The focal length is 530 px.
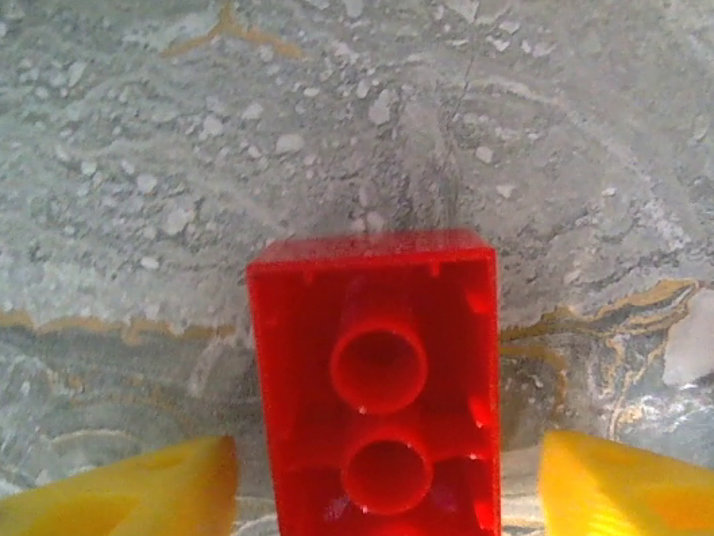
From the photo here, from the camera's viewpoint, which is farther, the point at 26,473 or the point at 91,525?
the point at 26,473

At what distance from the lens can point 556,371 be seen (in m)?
0.094

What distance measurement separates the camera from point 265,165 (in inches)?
3.43

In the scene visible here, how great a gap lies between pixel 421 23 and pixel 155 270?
6.0cm

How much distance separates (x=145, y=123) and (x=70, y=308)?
0.114 feet

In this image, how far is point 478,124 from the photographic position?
0.277ft

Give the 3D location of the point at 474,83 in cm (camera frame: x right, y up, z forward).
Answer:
(1.9, 2.9, 8.3)

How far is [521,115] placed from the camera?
0.084m

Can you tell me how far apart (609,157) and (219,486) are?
8.3 centimetres

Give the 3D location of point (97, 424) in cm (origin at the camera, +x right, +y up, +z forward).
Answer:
(-4.7, -2.9, 9.8)

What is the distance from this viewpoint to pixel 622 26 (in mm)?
80

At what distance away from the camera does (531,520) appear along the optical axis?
0.100m

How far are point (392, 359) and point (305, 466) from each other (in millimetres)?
20

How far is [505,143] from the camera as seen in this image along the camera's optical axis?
0.279ft

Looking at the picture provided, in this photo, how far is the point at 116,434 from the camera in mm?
99

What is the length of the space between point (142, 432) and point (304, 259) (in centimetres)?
5.5

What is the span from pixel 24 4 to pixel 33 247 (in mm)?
38

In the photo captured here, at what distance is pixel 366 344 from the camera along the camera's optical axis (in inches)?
3.03

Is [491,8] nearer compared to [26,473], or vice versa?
[491,8]

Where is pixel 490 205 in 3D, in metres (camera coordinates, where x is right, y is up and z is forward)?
(0.022, 0.010, 0.087)
